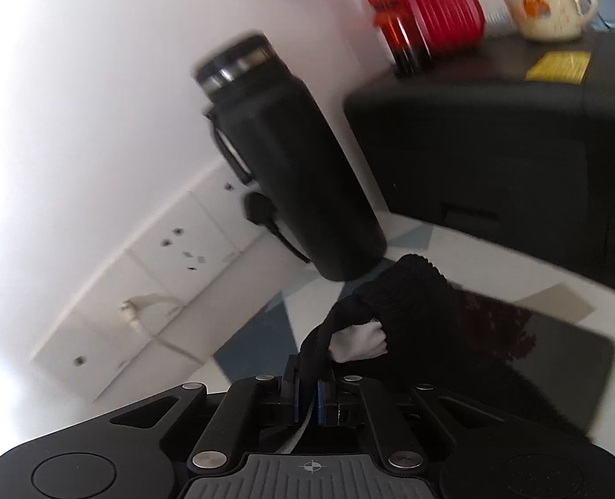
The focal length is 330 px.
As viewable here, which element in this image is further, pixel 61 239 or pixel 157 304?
pixel 157 304

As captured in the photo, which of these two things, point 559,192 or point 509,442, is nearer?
point 509,442

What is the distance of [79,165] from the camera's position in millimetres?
262

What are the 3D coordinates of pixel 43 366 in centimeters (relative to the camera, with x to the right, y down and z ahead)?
(-29.3, 11.6, 27.0)

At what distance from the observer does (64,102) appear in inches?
9.25

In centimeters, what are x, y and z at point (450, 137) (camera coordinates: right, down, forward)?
(11.7, -9.6, 25.3)

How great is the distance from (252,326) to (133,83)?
0.935ft

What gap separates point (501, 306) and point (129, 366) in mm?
376

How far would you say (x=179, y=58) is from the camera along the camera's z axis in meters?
0.283

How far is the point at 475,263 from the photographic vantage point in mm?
266

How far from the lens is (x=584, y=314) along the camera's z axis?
0.175 metres

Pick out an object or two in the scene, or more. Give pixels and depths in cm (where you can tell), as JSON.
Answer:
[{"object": "mug", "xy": [547, 4]}, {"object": "black box", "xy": [502, 142], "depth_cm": 21.5}, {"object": "white label", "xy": [360, 342]}, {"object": "black garment", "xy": [413, 302]}, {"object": "black bottle", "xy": [289, 164], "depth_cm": 27.3}]

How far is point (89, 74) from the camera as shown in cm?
24.0

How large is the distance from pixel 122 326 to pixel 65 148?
0.195 meters

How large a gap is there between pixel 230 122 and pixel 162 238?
0.145 metres

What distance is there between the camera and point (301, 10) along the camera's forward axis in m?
0.322

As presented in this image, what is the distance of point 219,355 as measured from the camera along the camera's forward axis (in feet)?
1.147
